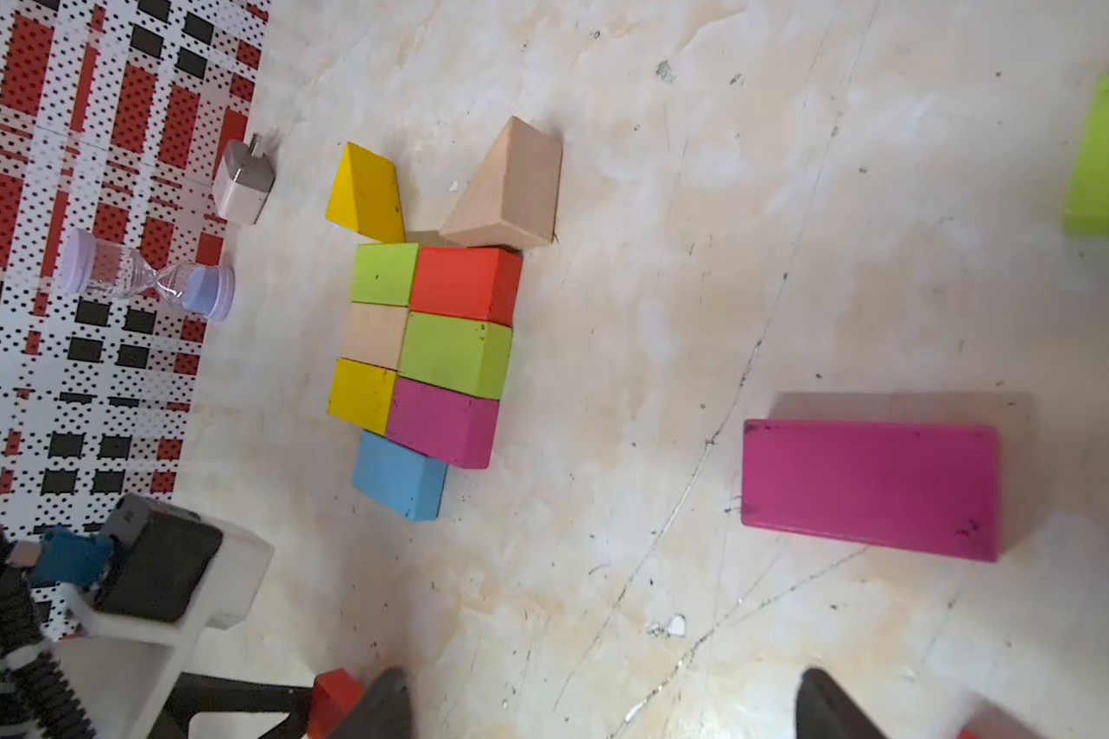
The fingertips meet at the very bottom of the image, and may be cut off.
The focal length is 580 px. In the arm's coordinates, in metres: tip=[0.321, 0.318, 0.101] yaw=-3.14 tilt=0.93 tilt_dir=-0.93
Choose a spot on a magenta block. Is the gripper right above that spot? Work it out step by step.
Magenta block: pixel (896, 485)
Where the gripper would land: (796, 635)
Error right in the picture ≈ 0.034 m
Error up in the picture ≈ 0.038 m
Picture right, in the arm's axes = (cos(yaw), sin(yaw)) = (cos(-3.14), sin(-3.14)) = (-1.000, -0.002)
Picture up, in the arm's axes = (-sin(yaw), cos(yaw)) = (0.002, -1.000)
Move = error right · picture right + error up · picture up = 0.034 · (-1.000, -0.002) + 0.038 · (0.002, -1.000) = (-0.034, -0.038) m
Target = tip + move = (0.321, 0.318) + (-0.034, -0.038) = (0.287, 0.280) m
Length of the move = √((-0.034)² + (-0.038)²) = 0.051 m
Lined up (within 0.02 m)? 0.051 ≥ 0.02, so no
